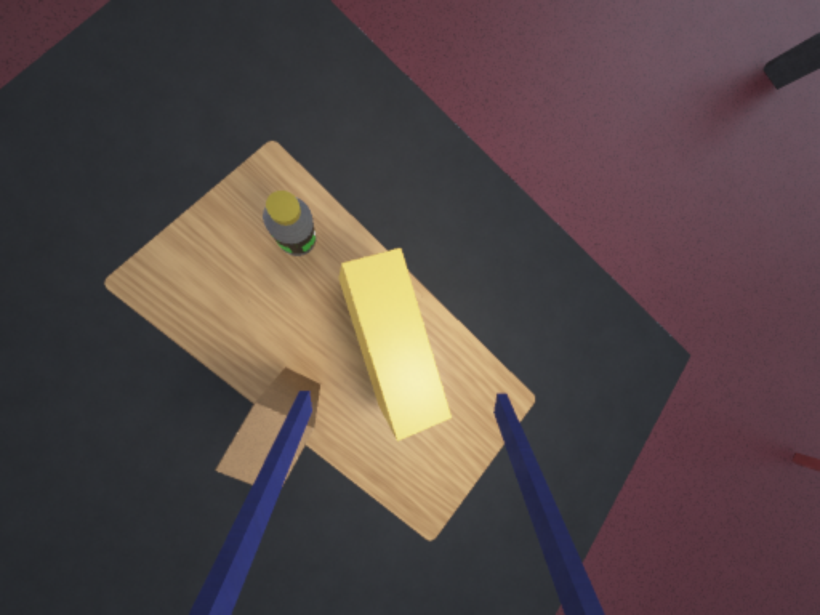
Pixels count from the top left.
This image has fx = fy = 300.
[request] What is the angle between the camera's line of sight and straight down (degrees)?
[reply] 15
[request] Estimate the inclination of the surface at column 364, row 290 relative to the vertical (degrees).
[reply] 90
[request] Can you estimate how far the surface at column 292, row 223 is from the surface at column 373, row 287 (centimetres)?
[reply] 10
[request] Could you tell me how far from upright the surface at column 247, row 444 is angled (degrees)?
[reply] 90
